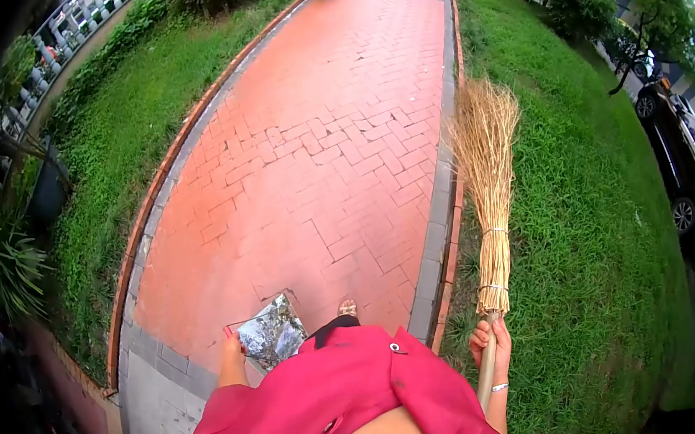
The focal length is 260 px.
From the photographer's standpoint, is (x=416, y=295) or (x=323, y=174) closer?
(x=416, y=295)

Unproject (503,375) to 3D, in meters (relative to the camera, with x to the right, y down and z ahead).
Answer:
(0.281, 0.296, 0.343)

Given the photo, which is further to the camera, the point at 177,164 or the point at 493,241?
the point at 177,164

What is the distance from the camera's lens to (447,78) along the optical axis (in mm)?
1919

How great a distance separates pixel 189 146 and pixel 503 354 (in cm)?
206.9

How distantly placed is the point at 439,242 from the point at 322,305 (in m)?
0.744

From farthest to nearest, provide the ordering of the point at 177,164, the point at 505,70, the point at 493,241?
the point at 505,70 → the point at 177,164 → the point at 493,241

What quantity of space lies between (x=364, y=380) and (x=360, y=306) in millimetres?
1080

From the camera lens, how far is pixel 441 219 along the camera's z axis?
4.836 feet

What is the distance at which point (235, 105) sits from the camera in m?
1.725

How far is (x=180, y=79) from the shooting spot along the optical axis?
5.702 ft

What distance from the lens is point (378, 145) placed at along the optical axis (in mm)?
1636

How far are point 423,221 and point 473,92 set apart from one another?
82.0 cm

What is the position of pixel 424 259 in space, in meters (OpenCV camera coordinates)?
(0.429, 0.242, 1.388)

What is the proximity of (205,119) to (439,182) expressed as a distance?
1.776 m

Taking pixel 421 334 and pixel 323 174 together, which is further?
pixel 323 174

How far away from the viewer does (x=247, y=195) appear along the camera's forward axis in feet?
4.924

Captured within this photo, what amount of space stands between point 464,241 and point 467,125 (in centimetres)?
78.4

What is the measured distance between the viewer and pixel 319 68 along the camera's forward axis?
187.2 centimetres

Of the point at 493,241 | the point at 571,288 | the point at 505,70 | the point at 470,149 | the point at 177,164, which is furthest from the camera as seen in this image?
the point at 505,70

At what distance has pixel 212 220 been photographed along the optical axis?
1.424m

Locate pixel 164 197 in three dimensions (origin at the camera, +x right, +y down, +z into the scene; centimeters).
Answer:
(-126.1, -12.6, 144.7)

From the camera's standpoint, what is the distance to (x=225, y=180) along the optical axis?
1.519 metres
